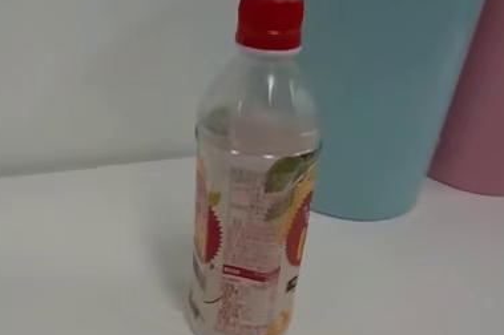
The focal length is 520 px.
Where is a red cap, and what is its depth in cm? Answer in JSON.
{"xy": [269, 20], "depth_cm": 23.7}
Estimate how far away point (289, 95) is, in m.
0.254
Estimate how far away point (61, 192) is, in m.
0.467
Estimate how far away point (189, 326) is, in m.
0.345
